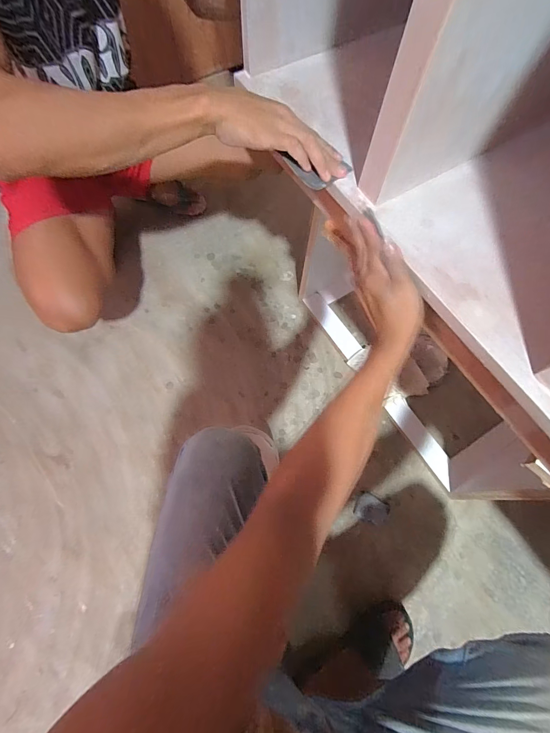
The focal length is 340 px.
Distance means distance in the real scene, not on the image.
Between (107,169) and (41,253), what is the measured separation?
0.771 feet

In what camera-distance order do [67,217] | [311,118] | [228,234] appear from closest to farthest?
1. [311,118]
2. [67,217]
3. [228,234]

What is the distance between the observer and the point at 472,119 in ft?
1.27

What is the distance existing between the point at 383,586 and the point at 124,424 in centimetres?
66.8

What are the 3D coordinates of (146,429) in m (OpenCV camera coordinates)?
(-0.300, 0.147, 0.793)

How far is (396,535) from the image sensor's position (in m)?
0.74

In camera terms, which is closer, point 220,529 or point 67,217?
point 220,529

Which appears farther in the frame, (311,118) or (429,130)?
(311,118)

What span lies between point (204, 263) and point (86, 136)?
59.2cm

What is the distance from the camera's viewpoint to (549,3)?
30.9 centimetres

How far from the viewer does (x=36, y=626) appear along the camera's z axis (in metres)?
0.67

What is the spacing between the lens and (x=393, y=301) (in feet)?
1.25

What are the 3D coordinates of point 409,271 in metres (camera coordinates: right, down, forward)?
(0.155, -0.110, 0.391)

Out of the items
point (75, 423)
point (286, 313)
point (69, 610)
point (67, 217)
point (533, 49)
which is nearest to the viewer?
point (533, 49)

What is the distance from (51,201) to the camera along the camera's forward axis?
637 millimetres

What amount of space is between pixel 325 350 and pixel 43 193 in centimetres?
68.0

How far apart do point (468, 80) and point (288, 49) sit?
310 mm

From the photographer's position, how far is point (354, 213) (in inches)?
16.71

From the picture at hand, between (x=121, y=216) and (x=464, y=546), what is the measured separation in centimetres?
118.1

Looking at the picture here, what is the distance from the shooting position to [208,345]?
2.899 feet

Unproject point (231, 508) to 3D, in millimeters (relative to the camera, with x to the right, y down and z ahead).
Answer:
(-51, 167, 399)

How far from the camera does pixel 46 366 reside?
2.718 feet

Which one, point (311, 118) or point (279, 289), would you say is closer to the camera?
point (311, 118)
